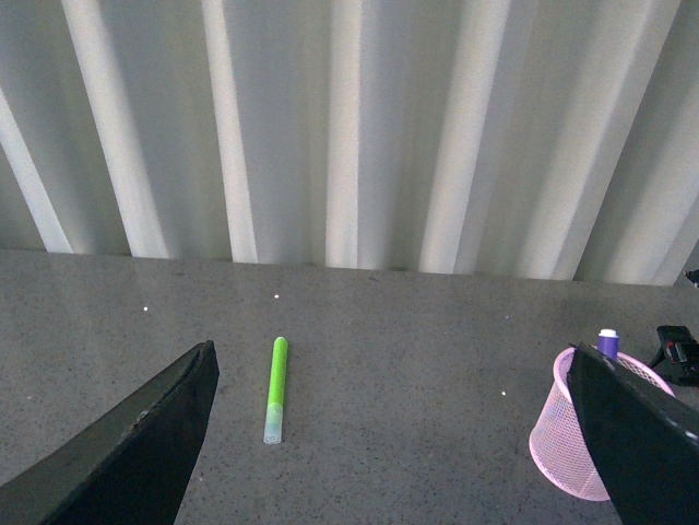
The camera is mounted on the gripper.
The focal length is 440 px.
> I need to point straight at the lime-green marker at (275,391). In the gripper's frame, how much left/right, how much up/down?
Move 8.3 cm left and 25.8 cm down.
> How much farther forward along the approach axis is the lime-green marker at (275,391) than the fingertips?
Estimated 24.3 cm.
